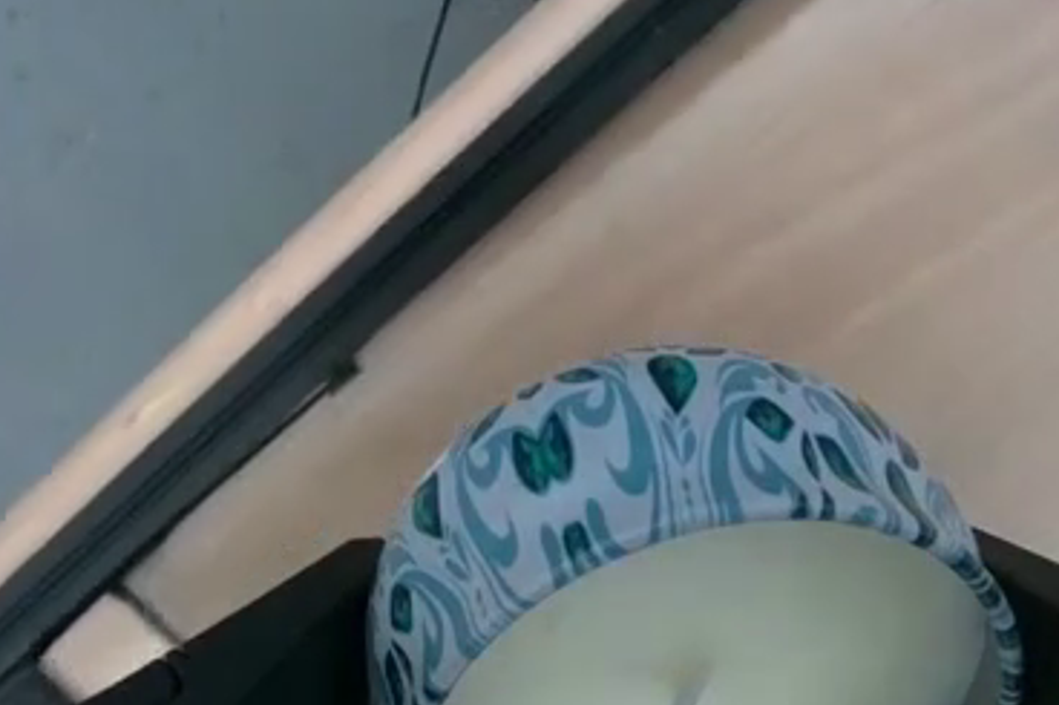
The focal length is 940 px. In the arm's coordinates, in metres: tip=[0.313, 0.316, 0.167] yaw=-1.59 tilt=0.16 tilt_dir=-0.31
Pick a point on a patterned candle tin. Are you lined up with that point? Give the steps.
Patterned candle tin: pixel (689, 631)
Going straight down, the gripper lands at: (652, 565)
Gap right in the picture ≈ 0.000 m
Gap up in the picture ≈ 0.003 m
Picture right, in the arm's axes = (cos(yaw), sin(yaw)) = (cos(-1.59), sin(-1.59)) = (-0.019, -1.000)
Picture up, in the arm's axes = (-sin(yaw), cos(yaw)) = (1.000, -0.019)
Move = gap right · picture right + gap up · picture up = 0.000 · (-0.019, -1.000) + 0.003 · (1.000, -0.019) = (0.003, 0.000) m
Target = tip + move = (0.313, 0.316) + (0.003, 0.000) = (0.316, 0.316) m
Distance to move = √(0.003² + 0.000²) = 0.003 m
Lined up (within 0.02 m)? 0.003 < 0.02, so yes
